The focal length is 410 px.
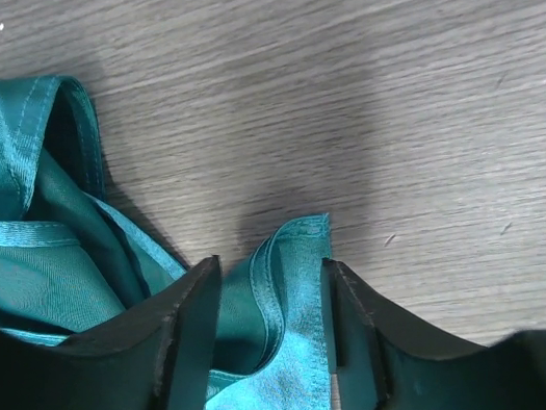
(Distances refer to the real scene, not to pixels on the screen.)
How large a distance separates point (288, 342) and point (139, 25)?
0.421 feet

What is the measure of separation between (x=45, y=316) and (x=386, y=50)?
15.3cm

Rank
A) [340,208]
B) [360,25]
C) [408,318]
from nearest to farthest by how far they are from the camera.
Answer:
[408,318] < [360,25] < [340,208]

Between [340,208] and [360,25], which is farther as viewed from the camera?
[340,208]

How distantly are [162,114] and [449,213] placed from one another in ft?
0.36

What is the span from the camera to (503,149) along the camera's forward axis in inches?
5.14

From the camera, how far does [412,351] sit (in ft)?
0.21

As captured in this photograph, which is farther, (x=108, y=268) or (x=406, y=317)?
(x=108, y=268)

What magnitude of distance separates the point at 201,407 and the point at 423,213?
9.6 centimetres

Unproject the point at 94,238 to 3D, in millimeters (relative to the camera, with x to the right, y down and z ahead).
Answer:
(-68, 13, 154)

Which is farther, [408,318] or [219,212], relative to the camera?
[219,212]

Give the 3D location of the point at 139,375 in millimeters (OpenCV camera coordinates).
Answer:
(-22, 28, 66)

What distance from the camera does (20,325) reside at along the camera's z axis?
158 millimetres

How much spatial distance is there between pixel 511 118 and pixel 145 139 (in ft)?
0.41

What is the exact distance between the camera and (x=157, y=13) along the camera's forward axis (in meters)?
0.14

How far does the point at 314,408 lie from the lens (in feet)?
0.54

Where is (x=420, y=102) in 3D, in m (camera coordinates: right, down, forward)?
(0.048, -0.033, 0.131)

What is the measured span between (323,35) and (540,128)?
74 mm

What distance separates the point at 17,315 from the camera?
6.09 inches

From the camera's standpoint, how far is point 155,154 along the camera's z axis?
15.7cm

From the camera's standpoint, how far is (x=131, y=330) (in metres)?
0.08

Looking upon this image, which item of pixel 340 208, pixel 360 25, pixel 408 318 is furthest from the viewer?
pixel 340 208

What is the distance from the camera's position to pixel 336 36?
0.428 feet
